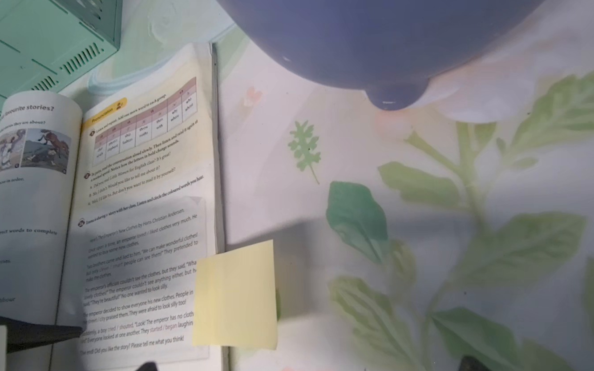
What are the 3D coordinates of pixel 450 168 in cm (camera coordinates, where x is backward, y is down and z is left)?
(-16.0, -0.8, -8.2)

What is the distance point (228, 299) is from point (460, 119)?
0.16 metres

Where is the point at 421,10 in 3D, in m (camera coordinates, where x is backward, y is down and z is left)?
(-0.105, -0.056, -0.043)

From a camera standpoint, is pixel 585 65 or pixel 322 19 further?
pixel 585 65

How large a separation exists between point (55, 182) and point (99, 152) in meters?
0.05

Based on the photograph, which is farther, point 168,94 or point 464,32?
point 168,94

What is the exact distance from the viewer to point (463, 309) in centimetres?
14.0

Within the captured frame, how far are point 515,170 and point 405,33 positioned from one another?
87 millimetres

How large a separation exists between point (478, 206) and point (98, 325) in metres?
0.28

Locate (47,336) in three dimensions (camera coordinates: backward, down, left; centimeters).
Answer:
(-21.3, 10.2, 18.1)

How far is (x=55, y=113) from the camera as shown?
0.29m

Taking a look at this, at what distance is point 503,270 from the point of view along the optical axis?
0.452ft

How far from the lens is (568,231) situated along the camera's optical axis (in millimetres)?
132

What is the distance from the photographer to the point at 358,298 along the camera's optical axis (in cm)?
16.0

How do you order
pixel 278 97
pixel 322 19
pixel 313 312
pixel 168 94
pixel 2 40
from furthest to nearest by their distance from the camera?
pixel 2 40 → pixel 168 94 → pixel 278 97 → pixel 313 312 → pixel 322 19

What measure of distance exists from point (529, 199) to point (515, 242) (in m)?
0.02

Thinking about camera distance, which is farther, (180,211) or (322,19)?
(180,211)

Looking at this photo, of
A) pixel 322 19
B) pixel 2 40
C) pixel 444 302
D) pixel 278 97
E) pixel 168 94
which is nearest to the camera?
pixel 322 19

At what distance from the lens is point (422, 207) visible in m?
0.16

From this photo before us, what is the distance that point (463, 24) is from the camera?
11.5 centimetres

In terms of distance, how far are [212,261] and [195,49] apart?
18.6 centimetres

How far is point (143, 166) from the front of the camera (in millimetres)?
265

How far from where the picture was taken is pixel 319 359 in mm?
159
